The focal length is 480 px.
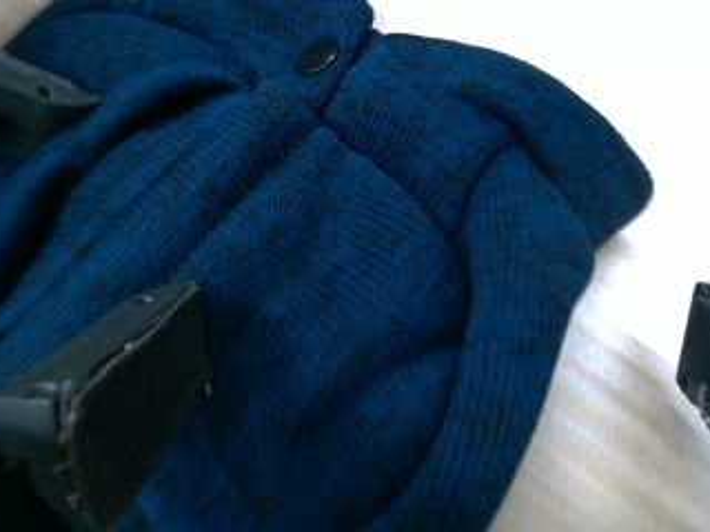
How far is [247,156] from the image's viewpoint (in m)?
0.110

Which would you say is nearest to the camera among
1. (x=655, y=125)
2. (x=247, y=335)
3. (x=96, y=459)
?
(x=96, y=459)

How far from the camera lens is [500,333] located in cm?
9.1

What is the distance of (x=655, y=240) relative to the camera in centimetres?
10.8

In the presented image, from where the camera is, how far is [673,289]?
0.338ft

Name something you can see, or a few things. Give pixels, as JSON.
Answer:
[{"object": "dark snap", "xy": [316, 54]}]

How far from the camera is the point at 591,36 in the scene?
13.2 centimetres

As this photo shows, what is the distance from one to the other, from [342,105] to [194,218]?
0.145 feet

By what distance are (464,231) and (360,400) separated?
0.041 meters

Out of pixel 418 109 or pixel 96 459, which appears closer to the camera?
pixel 96 459

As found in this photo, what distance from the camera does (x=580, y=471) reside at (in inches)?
3.76

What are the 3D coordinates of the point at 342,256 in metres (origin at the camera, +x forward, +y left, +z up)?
(0.104, 0.002, 0.002)

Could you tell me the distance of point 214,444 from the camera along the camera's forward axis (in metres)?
0.086

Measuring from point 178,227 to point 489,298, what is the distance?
61 mm

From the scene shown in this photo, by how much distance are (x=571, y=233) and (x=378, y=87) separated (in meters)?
0.057

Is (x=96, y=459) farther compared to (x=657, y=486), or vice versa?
(x=657, y=486)

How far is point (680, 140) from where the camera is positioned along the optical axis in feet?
0.377

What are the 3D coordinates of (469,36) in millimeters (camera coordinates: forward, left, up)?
(142, -34, 69)
